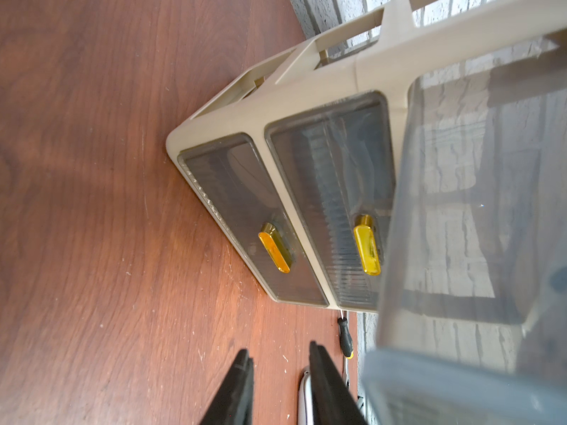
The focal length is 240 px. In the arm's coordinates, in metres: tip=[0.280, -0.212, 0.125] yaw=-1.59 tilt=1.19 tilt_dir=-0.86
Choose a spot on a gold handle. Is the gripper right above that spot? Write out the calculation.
Gold handle: at (274, 251)
Going straight down, the gripper lands at: (125, 323)
Gap right in the image ≈ 0.079 m
Gap up in the image ≈ 0.044 m
Image right, in the arm's axes = (cos(yaw), sin(yaw)) = (cos(-1.59), sin(-1.59)) = (-0.019, -1.000)
Image up, in the arm's axes = (-sin(yaw), cos(yaw)) = (1.000, -0.019)
Move = gap right · image right + gap up · image up = 0.079 · (-0.019, -1.000) + 0.044 · (1.000, -0.019) = (0.042, -0.080) m
New position = tip + move = (0.280, -0.212) + (0.042, -0.080) = (0.322, -0.292) m
Distance to move = √(0.042² + (-0.080)²) = 0.090 m
Lined up (within 0.02 m)? 0.090 ≥ 0.02, so no
